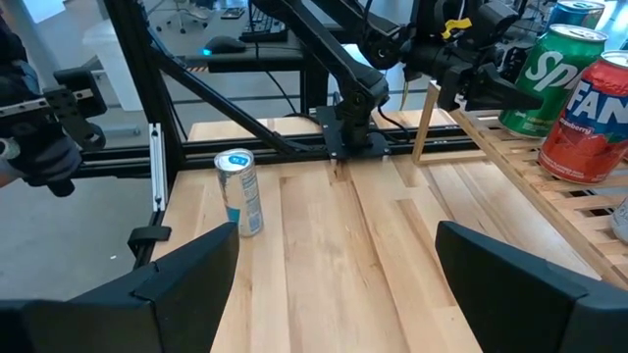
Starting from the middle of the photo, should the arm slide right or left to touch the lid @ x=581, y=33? Right
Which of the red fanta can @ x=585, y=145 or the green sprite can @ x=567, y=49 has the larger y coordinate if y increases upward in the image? The green sprite can
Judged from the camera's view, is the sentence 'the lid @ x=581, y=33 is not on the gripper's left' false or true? True
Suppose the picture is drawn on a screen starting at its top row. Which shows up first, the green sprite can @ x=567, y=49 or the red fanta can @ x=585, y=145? The green sprite can
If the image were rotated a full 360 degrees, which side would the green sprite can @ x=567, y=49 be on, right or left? Right
